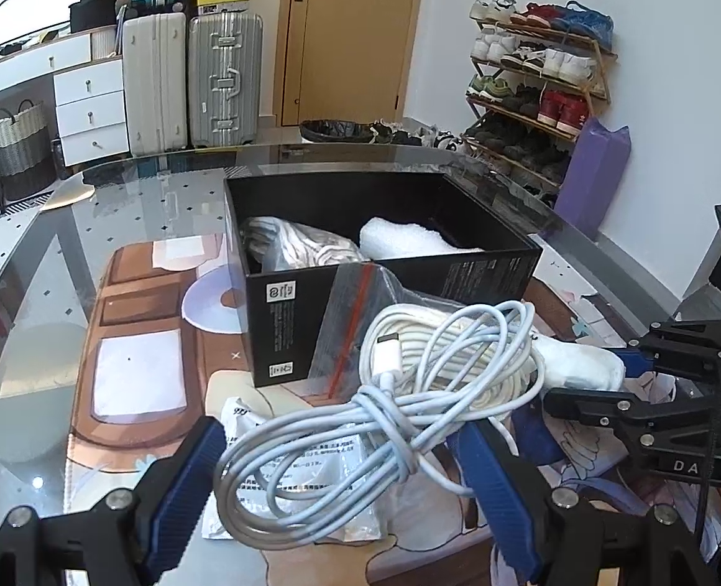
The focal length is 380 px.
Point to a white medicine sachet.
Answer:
(297,466)

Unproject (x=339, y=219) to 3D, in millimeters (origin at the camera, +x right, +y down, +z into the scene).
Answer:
(-16, -56, 290)

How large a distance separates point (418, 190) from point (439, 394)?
0.224 metres

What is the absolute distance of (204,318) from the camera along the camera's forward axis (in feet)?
0.766

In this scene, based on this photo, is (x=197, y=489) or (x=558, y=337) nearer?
(x=197, y=489)

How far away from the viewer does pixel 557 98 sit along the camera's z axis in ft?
4.163

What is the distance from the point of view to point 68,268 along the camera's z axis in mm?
261

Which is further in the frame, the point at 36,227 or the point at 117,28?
the point at 117,28

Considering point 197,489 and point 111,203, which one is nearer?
point 197,489

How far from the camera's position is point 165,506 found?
64 millimetres

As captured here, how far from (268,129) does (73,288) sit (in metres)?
2.184

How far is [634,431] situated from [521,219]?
357 millimetres

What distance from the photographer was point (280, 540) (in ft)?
0.319

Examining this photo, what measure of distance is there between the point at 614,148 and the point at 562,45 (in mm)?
487

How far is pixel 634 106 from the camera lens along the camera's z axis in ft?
3.705

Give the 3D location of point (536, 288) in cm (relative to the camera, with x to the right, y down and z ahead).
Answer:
(16.0, -0.6, 32.1)

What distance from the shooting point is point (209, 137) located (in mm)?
1647

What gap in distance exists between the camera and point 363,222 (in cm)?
30.0

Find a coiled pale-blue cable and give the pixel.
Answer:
(359, 428)
